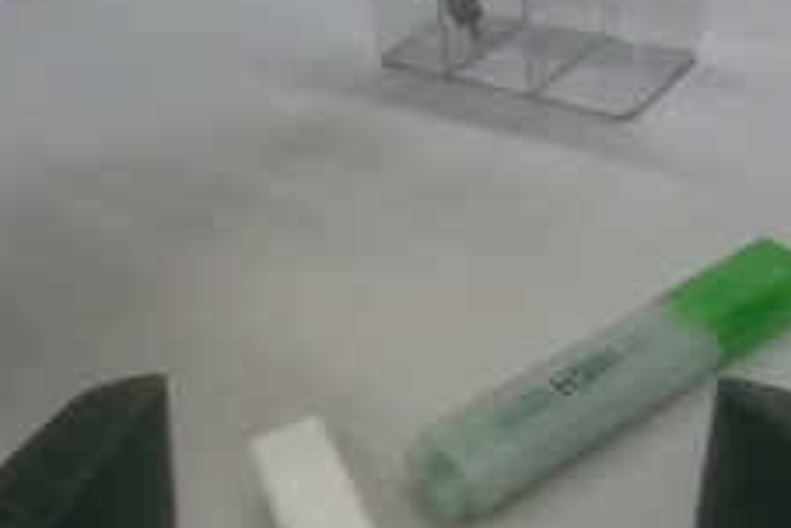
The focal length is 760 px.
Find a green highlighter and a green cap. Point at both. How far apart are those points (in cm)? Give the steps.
Green highlighter: at (498, 445), depth ≈ 17.6 cm
Green cap: at (750, 295), depth ≈ 19.6 cm
Difference in the image plane ≈ 7.8 cm
Depth difference = 19.6 - 17.6 = 2.0 cm
Straight-line distance = sqrt(difference in the image plane^2 + depth difference^2) = sqrt(7.8^2 + 2.0^2) = 8.1 cm
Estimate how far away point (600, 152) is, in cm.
27.4
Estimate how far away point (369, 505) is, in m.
0.19
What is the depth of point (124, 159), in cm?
33.1
